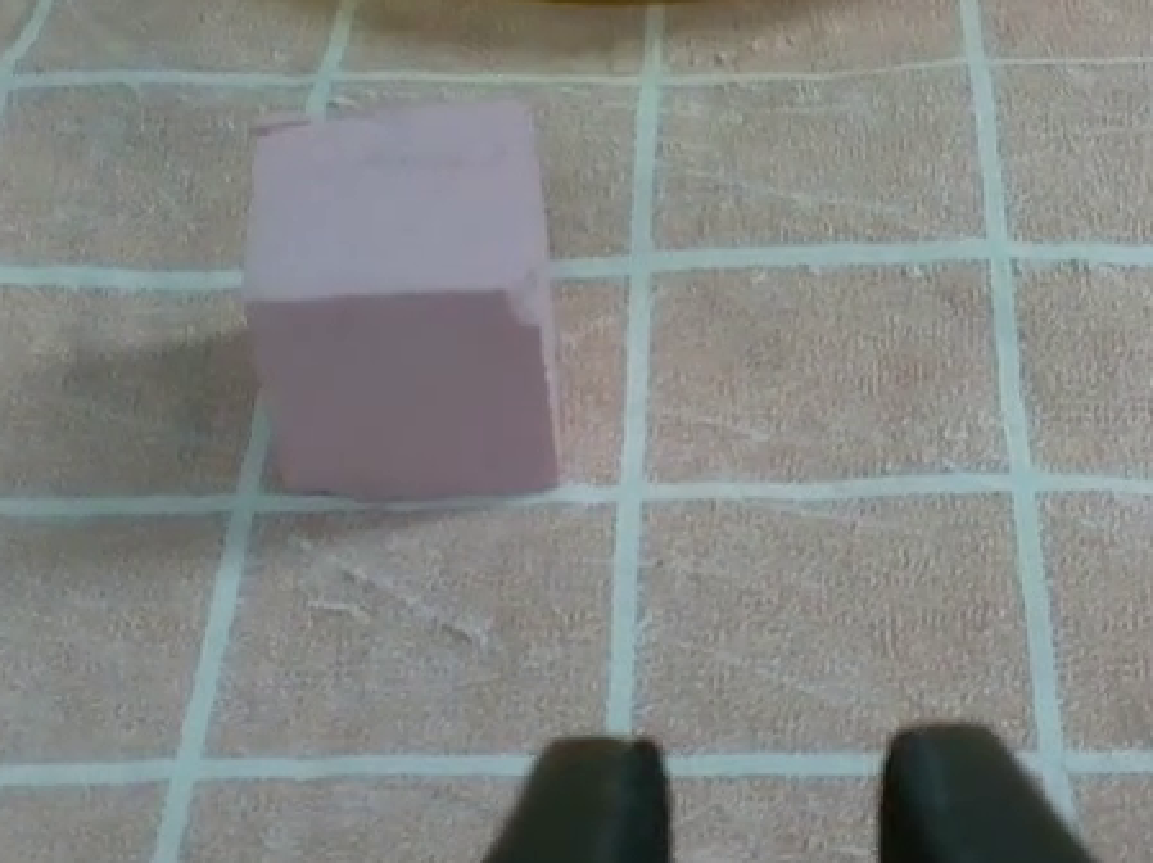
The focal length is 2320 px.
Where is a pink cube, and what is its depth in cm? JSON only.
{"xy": [399, 245], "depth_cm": 26.8}
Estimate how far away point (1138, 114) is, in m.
0.33
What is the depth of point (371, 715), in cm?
26.4
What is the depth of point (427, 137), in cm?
28.3
